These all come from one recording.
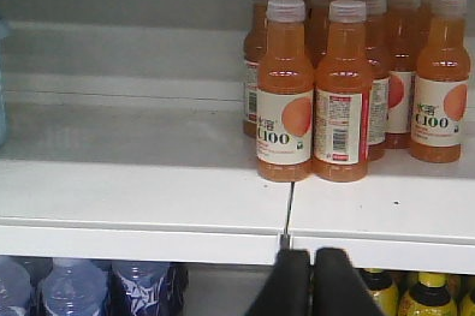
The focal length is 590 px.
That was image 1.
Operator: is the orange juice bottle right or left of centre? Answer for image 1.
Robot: Right
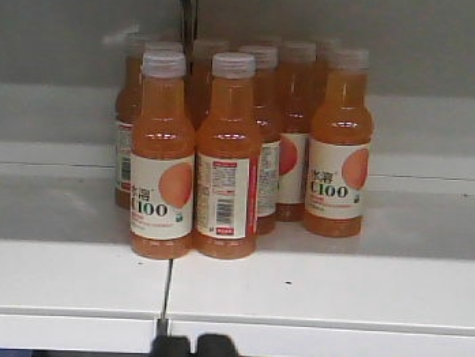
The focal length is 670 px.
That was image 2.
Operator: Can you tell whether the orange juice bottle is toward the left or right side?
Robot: Left
